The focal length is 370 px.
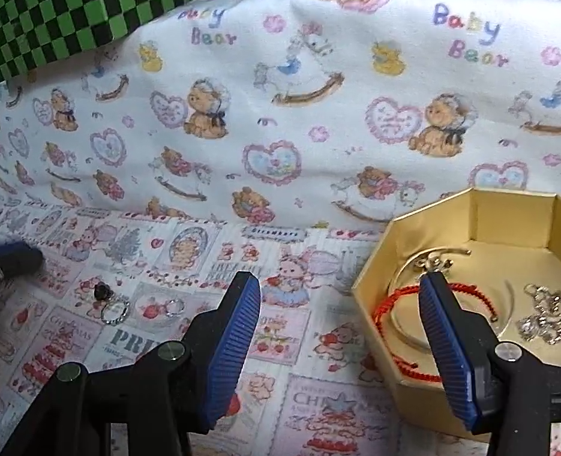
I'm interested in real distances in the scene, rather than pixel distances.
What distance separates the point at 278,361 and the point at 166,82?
16.3 cm

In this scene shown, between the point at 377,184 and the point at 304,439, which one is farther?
the point at 377,184

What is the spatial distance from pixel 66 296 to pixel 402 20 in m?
0.268

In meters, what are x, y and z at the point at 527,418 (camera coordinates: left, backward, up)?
(-0.044, -0.051, -0.038)

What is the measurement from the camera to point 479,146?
0.554 ft

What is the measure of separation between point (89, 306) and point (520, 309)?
0.255 m

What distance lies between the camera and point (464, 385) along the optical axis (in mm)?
68

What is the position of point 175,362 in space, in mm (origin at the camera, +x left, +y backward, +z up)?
(25, -78, -31)

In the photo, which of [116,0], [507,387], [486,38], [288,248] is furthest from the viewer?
[288,248]

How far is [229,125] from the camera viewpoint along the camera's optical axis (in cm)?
20.5

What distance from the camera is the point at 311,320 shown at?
0.189m

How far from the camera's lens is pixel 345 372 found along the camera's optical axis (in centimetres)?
16.2

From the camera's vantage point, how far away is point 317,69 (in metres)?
0.169

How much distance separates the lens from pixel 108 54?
19.4 centimetres

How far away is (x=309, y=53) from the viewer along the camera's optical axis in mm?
163

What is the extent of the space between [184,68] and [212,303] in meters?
0.132

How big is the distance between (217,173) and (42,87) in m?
0.163

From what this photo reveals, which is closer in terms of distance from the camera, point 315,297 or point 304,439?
point 304,439

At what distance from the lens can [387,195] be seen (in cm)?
20.7

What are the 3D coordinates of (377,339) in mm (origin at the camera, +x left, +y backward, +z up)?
(-34, -128, -42)

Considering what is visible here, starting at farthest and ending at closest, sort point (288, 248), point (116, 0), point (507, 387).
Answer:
point (288, 248)
point (116, 0)
point (507, 387)

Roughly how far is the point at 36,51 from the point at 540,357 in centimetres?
32.7
